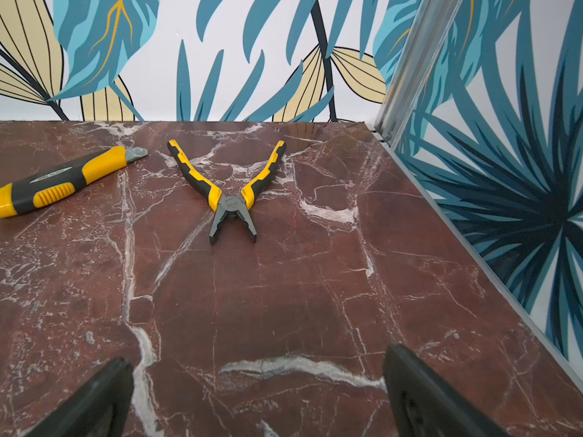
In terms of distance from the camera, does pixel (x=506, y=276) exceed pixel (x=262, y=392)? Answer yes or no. Yes
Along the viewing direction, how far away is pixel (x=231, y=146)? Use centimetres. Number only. 35.3
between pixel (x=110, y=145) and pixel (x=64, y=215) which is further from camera pixel (x=110, y=145)
